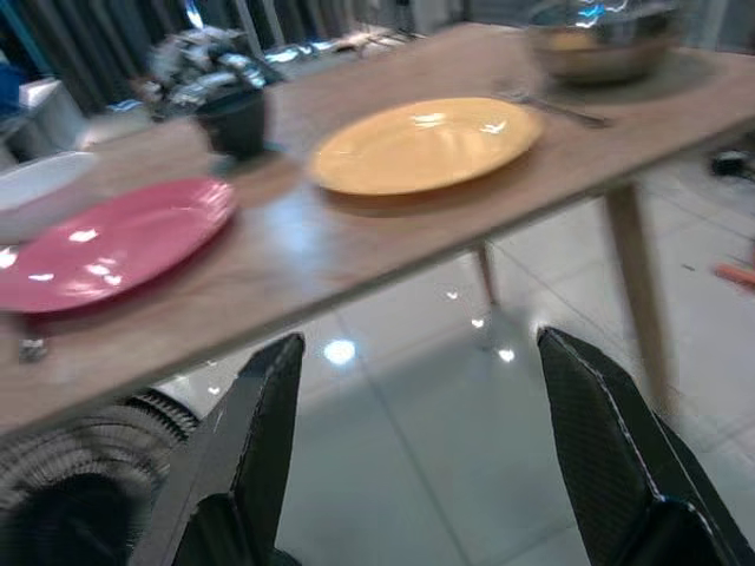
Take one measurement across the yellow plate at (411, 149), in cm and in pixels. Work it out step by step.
Actual size ~ 20.1 cm
Edge pixels: (313, 172), (536, 120)
Size in the image = sqrt((536 - 313)**2 + (172 - 120)**2) = 229 px
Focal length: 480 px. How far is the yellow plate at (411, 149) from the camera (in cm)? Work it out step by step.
Distance = focal length * actual size / size in the image = 480 * 20.1 / 229 = 42.1 cm
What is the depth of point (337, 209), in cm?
40.6
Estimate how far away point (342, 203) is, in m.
0.411
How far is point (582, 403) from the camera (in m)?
0.084
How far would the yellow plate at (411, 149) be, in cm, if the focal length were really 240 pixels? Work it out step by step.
Distance = focal length * actual size / size in the image = 240 * 20.1 / 229 = 21.1 cm
